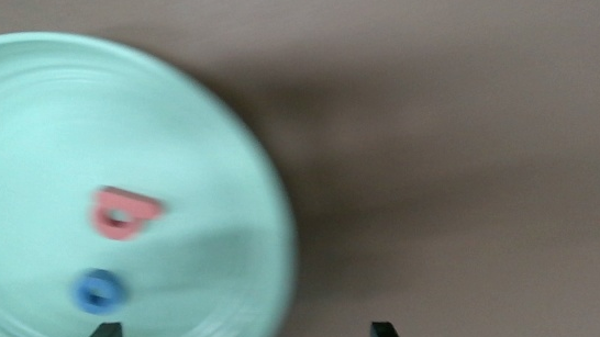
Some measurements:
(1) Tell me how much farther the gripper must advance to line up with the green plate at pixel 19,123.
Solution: 3.5cm.
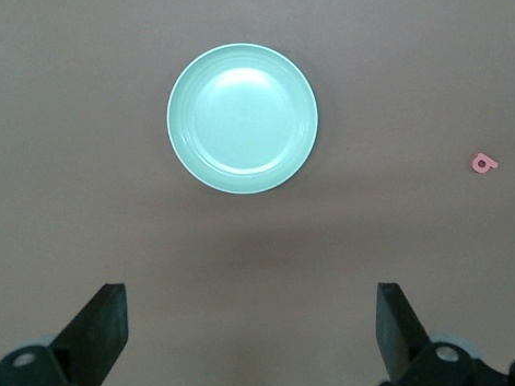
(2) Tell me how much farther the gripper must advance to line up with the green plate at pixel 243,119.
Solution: 41.2cm.
